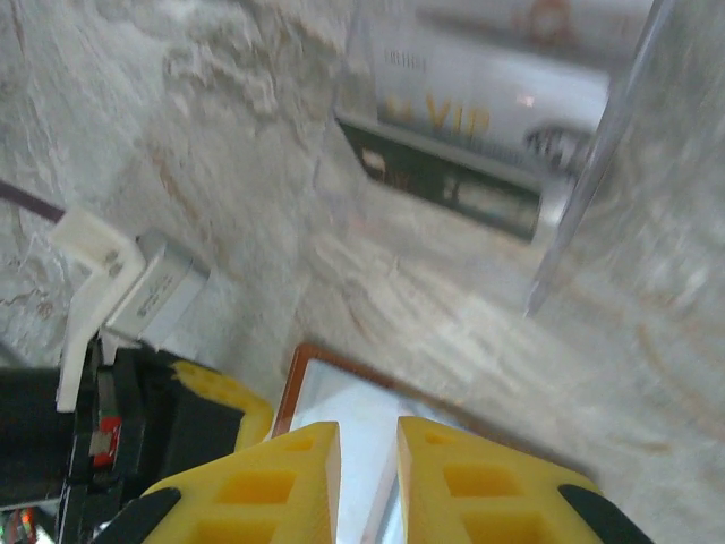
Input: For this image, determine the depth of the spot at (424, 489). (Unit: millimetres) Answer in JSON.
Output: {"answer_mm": 63}
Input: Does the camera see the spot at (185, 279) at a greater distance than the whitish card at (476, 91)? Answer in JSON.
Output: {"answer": true}
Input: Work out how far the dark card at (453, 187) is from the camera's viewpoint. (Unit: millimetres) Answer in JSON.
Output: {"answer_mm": 180}
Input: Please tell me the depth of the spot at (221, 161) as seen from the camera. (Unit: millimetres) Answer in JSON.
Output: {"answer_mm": 276}
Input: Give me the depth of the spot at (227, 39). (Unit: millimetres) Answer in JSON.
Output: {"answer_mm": 271}
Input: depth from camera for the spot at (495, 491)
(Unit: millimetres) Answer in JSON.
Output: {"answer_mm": 72}
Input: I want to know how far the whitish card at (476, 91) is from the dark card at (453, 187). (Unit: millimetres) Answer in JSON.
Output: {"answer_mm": 38}
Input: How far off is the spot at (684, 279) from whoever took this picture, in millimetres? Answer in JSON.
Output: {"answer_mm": 174}
